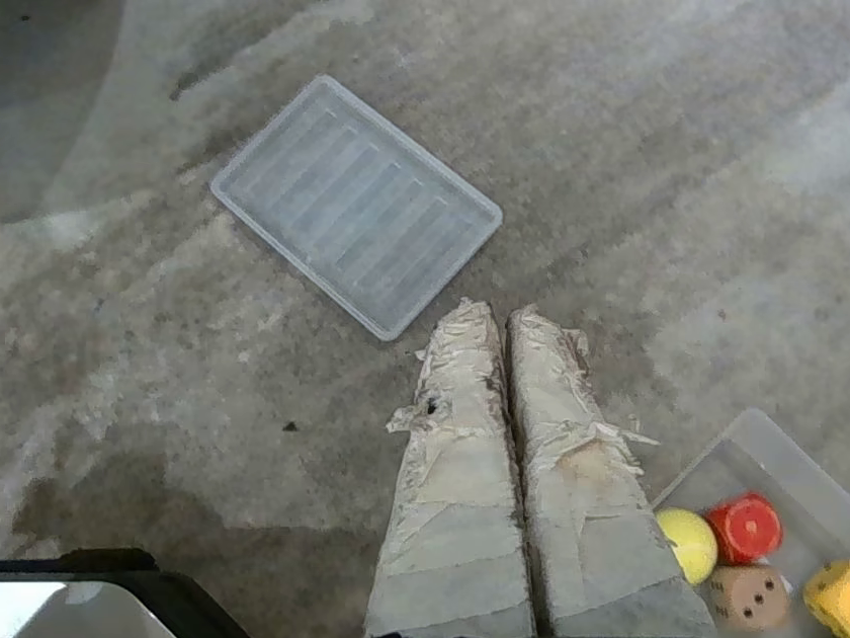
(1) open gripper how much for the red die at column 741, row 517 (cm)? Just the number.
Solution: 5.7
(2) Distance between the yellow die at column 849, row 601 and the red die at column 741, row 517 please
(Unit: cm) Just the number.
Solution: 10.5
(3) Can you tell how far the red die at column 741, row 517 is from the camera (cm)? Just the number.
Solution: 54.5
